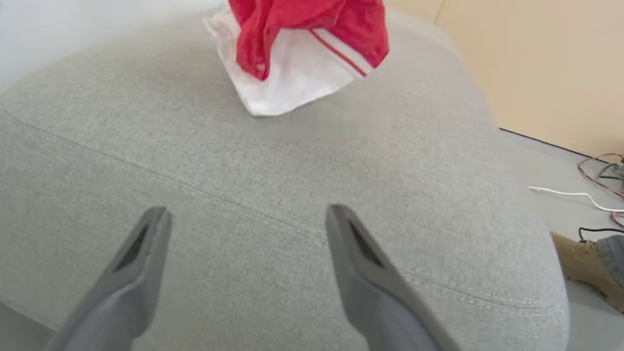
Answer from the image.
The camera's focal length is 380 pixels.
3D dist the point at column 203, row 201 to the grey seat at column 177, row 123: 0.078 m
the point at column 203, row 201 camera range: 0.279 m
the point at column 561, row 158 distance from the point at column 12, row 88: 1.772 m
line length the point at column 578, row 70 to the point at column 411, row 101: 1.419 m
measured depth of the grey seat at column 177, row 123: 0.311 m
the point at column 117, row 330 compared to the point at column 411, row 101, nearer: the point at column 117, row 330
